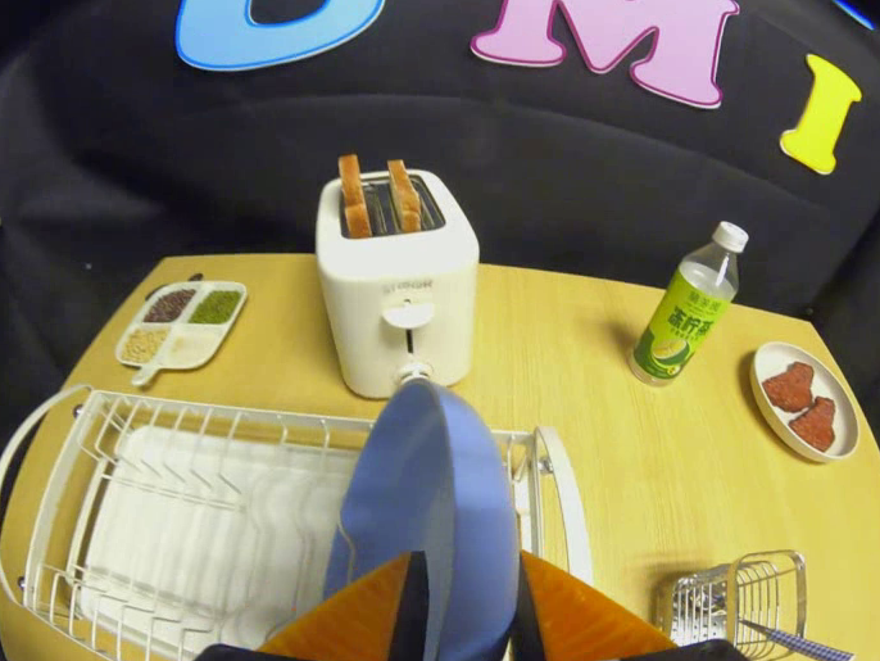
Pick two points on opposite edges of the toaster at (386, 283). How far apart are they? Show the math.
Real size ≈ 11.2 cm
Endpoints: (323, 293), (477, 270)
Size in the image = sqrt((477 - 323)^2 + (293 - 270)^2) = 156 px
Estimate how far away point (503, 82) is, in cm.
36.6
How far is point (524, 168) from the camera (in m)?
0.478
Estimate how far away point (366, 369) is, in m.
0.345
